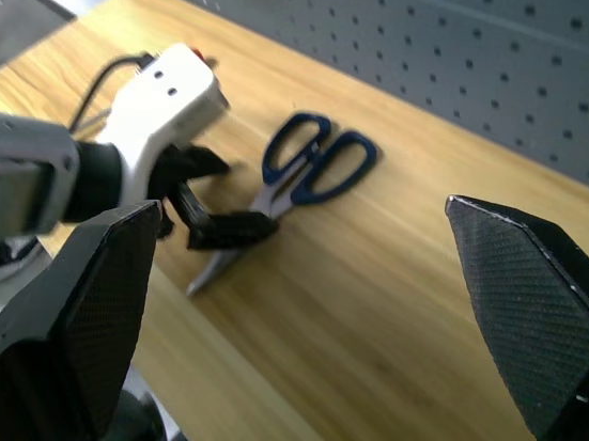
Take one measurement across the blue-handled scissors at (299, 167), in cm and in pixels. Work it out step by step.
Real size ≈ 7.7 cm
Opposite edges: (264, 156), (352, 185)
Size in pixels = sqrt((352 - 264)^2 + (185 - 156)^2) = 93 px
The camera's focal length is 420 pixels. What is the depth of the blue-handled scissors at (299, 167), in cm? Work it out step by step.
Depth = focal length * real size / size in pixels = 420 * 7.7 / 93 = 34.8 cm
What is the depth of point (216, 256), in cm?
31.0
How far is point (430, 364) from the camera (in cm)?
24.4
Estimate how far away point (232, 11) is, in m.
0.492
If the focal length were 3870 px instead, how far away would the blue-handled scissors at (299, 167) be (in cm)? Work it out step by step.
Depth = focal length * real size / size in pixels = 3870 * 7.7 / 93 = 320.4 cm
